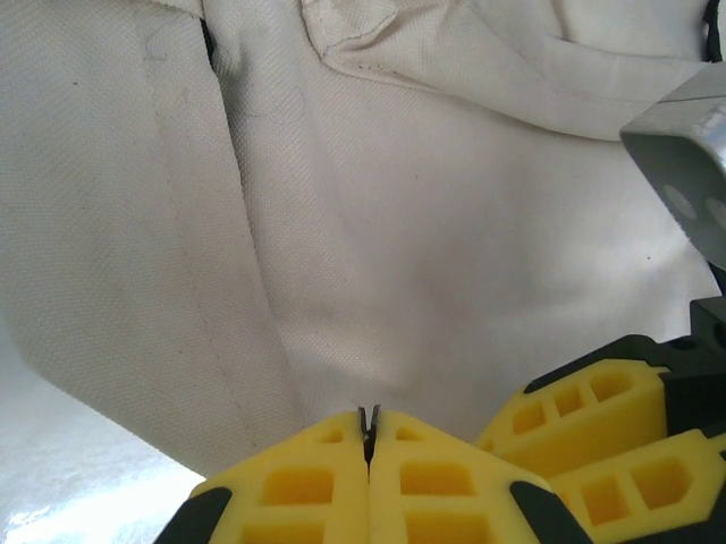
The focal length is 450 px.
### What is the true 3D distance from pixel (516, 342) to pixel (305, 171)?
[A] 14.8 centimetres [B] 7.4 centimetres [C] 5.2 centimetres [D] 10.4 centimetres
D

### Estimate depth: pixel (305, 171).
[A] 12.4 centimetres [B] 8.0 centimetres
A

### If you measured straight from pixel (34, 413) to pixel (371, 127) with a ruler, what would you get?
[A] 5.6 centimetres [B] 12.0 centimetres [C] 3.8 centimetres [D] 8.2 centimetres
B

